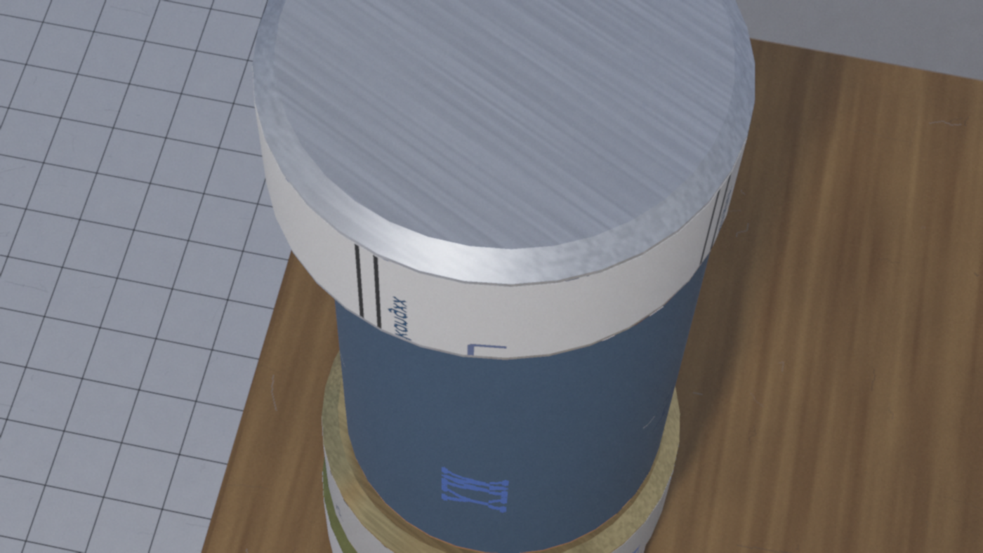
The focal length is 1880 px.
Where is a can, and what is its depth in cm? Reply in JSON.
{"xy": [502, 159], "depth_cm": 30.4}
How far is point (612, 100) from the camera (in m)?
0.310
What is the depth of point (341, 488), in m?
0.435
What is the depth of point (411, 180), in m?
0.301
